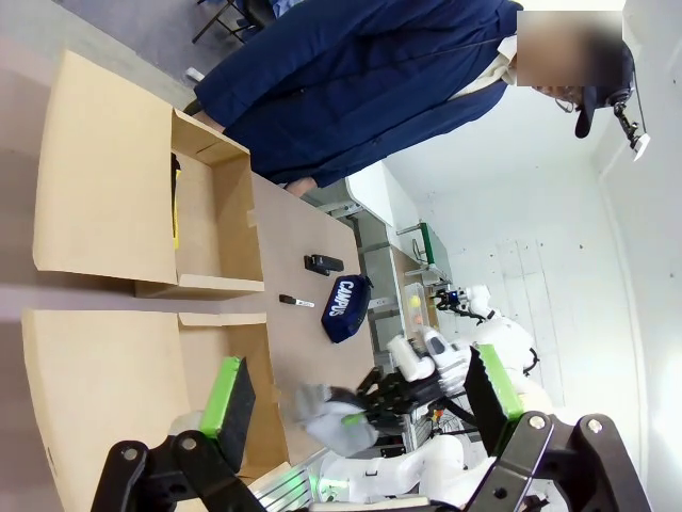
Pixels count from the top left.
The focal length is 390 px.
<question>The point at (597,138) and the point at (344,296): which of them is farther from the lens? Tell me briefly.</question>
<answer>The point at (597,138) sits farther back.</answer>
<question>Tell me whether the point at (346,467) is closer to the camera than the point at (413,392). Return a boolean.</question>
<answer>False</answer>
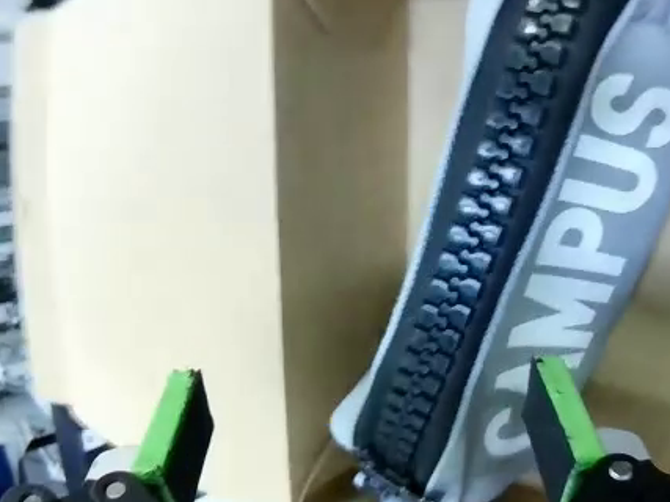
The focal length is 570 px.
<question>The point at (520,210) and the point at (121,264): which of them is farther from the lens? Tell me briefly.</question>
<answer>The point at (121,264) sits farther back.</answer>
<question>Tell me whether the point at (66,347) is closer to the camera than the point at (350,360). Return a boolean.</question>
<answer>False</answer>
